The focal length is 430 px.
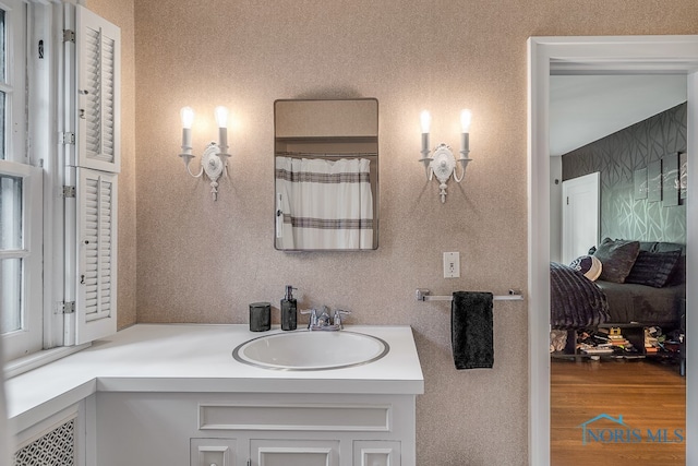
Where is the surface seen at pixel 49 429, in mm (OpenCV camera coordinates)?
(-831, 545, 1197)

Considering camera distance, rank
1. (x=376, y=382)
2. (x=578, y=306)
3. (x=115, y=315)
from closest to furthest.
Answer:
(x=376, y=382) < (x=115, y=315) < (x=578, y=306)

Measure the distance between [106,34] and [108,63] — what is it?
107 millimetres

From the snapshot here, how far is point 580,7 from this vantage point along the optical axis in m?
1.88

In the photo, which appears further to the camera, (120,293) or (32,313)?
(120,293)

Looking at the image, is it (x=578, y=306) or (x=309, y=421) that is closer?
(x=309, y=421)

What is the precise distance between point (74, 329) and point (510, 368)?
5.73 ft

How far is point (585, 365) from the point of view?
2195 millimetres

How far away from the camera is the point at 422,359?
1902 mm

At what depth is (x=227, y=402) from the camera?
134 cm

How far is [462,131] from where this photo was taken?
184cm

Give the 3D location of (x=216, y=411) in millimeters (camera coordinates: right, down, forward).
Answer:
(-414, 559, 1349)

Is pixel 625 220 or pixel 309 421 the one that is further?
pixel 625 220

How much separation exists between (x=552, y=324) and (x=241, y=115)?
179 centimetres

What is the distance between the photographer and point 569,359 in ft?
7.15

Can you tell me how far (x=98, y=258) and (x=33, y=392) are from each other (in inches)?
22.1

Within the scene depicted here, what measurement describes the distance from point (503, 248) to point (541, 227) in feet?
0.61

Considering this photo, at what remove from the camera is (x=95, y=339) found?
5.35ft

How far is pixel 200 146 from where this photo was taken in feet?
6.42

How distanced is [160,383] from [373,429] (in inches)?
26.2

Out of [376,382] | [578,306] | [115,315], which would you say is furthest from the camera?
[578,306]

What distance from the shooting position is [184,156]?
1.86 m

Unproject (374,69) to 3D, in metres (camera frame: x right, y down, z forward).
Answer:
(0.11, -0.72, 1.91)
